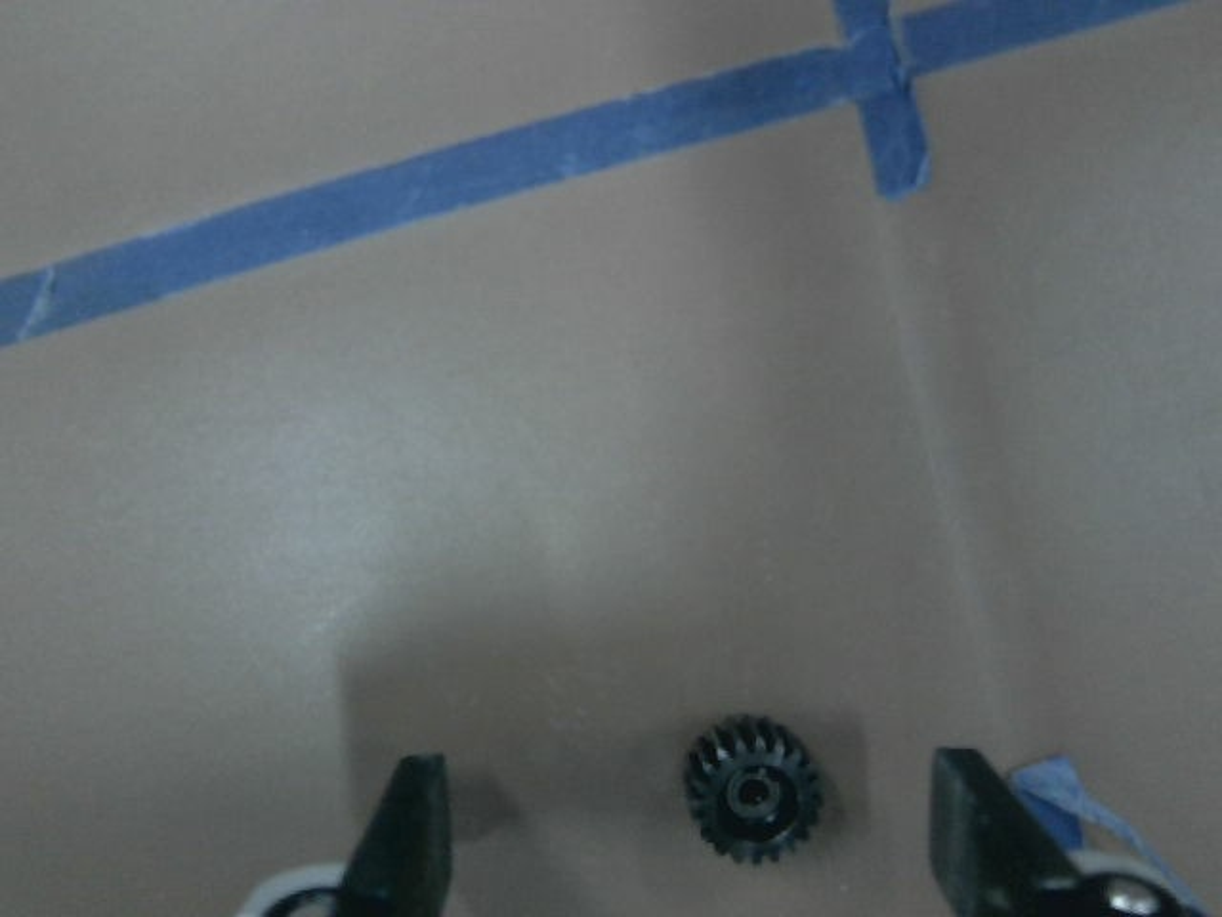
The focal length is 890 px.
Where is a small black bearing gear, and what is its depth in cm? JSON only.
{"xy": [749, 778], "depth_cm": 14.8}
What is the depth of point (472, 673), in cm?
15.1
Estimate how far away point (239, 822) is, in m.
0.151
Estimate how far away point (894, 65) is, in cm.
14.3
